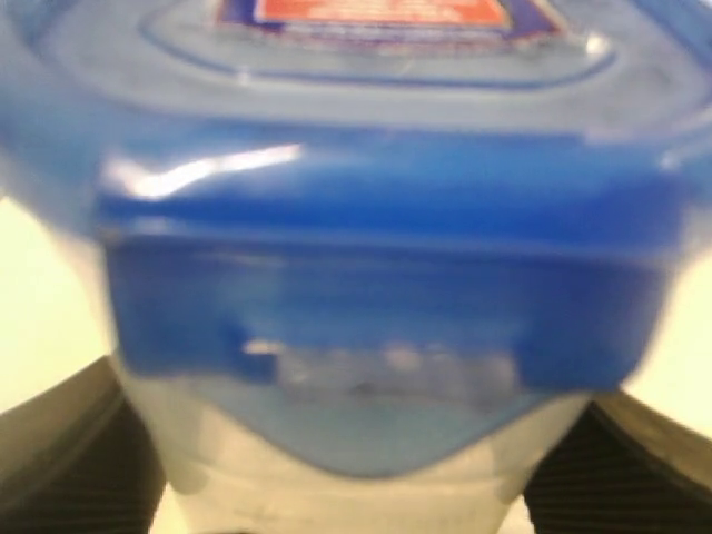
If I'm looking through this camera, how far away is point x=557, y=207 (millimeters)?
About 259mm
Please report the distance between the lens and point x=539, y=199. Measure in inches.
About 10.2in
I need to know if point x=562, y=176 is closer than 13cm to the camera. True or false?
False
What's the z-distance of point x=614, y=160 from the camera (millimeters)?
About 269mm
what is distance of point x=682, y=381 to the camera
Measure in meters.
About 0.209m
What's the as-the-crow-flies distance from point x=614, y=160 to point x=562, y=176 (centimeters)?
About 2.9cm
